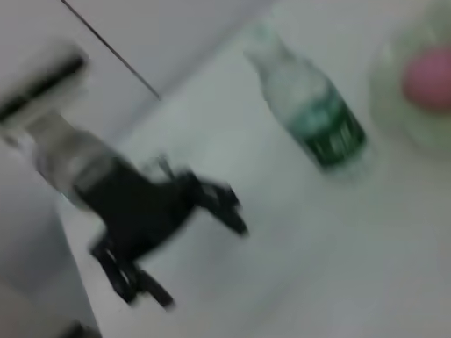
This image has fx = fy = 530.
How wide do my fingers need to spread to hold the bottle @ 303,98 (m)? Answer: 0.056 meters
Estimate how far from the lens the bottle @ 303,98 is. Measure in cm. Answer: 44.7 centimeters
